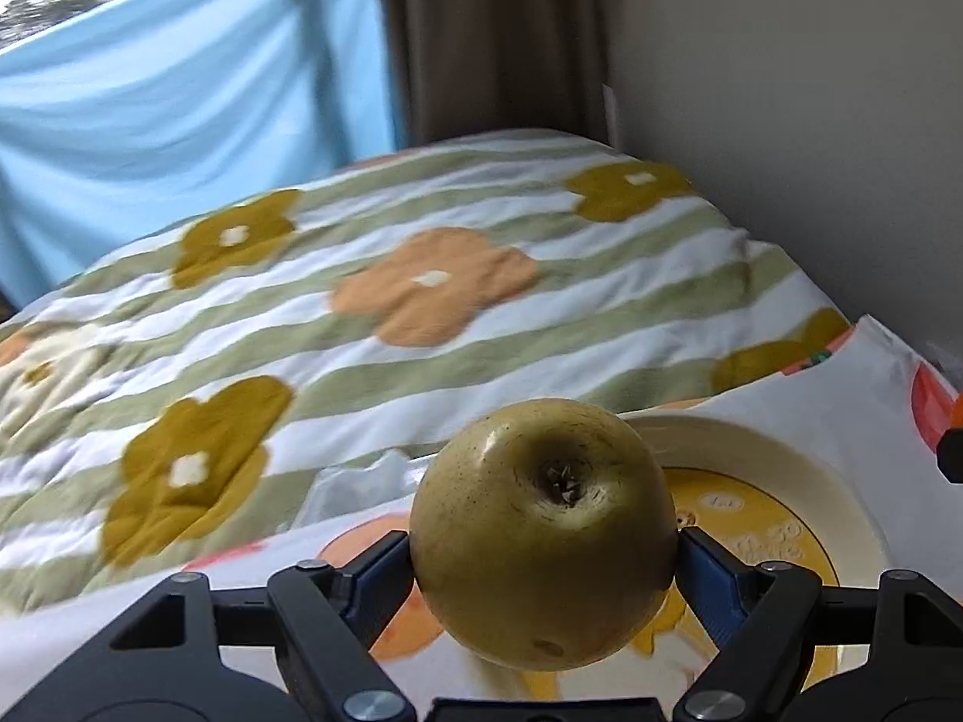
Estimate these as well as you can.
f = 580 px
What does the yellow-green apple at (542,531) measure across? Measure in centimetres.
6.0 centimetres
Straight-line distance, the white printed plastic bag at (889,376) to the yellow-green apple at (542,531)? Measure in centimetres.
32.4 centimetres
Tell me the distance from the viewpoint to the blue cloth at (169,74). Measure in centimetres.
97.7 centimetres
Which is the closer of the two, the white printed plastic bag at (889,376) or the yellow-green apple at (542,531)?
the yellow-green apple
